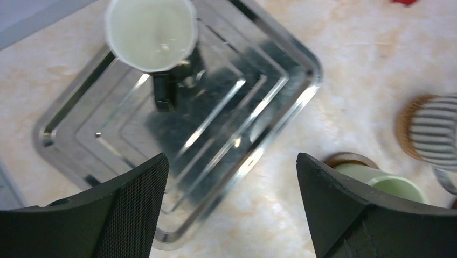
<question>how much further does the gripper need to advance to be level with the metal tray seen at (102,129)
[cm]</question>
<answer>12.6 cm</answer>
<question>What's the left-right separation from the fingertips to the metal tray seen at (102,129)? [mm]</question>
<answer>182 mm to the left</answer>
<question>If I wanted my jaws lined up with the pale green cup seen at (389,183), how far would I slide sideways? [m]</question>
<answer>0.182 m to the right</answer>
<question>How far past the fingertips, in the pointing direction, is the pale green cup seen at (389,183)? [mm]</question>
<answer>44 mm</answer>
